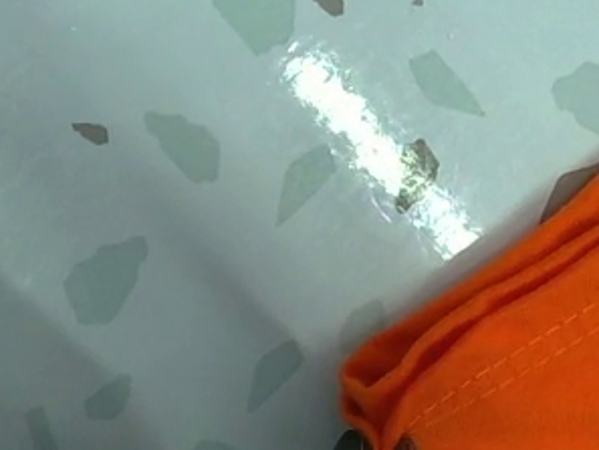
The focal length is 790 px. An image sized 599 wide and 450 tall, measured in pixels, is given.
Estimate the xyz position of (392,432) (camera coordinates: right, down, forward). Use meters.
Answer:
(0.017, 0.038, 0.139)

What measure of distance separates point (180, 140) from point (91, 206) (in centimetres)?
1.8

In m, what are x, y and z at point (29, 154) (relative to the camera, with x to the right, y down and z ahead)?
(-0.041, -0.010, 0.129)

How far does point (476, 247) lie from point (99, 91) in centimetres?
6.8

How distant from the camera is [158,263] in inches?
5.32

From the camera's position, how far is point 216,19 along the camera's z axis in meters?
0.128

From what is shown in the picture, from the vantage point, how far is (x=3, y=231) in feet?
0.430

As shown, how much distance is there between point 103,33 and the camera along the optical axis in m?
0.127

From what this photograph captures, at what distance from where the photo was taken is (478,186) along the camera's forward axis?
139 millimetres

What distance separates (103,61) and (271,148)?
0.028 meters

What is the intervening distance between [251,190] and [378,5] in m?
0.036

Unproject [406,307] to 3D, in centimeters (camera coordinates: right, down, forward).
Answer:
(2.0, 1.5, 14.3)

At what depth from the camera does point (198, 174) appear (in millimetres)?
133

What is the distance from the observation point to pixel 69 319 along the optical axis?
0.444 ft

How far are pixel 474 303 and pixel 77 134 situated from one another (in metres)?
0.071

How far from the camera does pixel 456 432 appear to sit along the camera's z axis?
0.470ft

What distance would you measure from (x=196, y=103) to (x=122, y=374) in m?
0.047

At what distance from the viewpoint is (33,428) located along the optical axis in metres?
0.139
